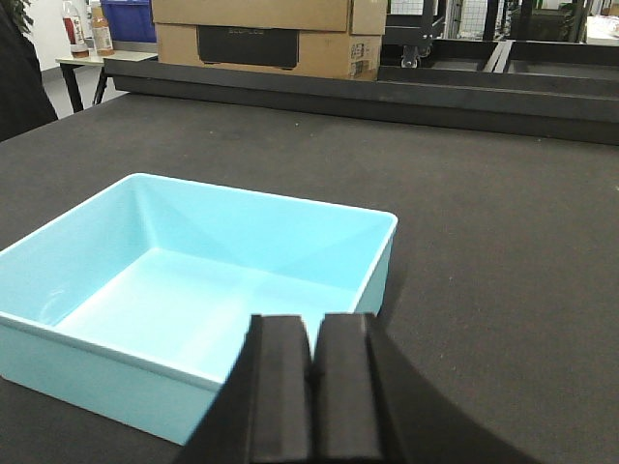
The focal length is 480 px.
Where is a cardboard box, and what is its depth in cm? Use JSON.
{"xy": [297, 38], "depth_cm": 101.1}
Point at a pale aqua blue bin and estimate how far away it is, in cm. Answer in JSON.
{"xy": [130, 297], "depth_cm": 51.6}
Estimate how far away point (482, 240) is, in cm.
59.8
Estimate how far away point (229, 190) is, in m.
0.520
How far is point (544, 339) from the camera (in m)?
0.447
